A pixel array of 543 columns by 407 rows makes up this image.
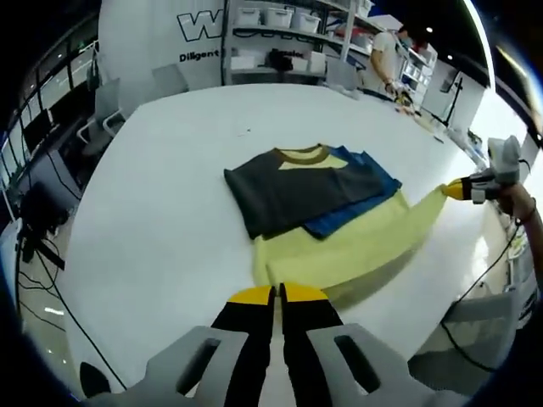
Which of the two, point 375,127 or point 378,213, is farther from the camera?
point 375,127

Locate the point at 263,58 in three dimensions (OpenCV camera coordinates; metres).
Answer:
(-0.158, -1.859, 1.753)

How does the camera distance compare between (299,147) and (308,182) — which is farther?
(299,147)

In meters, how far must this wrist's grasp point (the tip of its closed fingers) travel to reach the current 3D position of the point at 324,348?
0.08

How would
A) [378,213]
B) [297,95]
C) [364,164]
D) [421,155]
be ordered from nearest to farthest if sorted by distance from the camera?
1. [378,213]
2. [364,164]
3. [421,155]
4. [297,95]

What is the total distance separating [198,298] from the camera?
18.5 cm

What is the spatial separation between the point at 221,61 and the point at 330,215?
8.425 ft

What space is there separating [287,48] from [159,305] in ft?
9.89

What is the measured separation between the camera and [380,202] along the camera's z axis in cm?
31.8

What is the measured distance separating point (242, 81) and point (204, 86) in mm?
516

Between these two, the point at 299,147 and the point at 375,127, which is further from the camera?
the point at 375,127

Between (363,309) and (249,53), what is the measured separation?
7.801ft

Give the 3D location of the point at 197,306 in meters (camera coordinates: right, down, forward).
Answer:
(-0.095, 0.125, 0.177)

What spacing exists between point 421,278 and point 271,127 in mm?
501

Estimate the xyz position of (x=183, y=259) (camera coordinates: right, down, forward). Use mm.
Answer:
(-126, 77, 215)

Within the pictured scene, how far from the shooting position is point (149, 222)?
0.24 metres

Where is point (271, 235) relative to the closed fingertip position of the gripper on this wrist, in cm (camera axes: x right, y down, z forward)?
(-0.4, -0.5, 12.8)

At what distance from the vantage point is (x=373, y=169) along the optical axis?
0.38 m

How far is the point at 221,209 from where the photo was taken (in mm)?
275

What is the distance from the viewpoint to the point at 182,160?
35.0cm

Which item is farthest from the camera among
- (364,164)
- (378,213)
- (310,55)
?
(310,55)

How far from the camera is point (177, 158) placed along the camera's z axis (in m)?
0.36

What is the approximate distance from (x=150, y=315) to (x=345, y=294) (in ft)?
0.85

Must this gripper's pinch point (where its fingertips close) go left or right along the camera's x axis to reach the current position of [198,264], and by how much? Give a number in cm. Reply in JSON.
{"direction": "left", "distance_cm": 9.9}

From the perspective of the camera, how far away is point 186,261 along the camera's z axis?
213 mm

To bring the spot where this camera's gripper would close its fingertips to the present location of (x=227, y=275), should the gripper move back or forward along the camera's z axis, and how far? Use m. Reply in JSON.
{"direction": "forward", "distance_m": 0.086}

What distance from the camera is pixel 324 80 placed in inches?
73.93
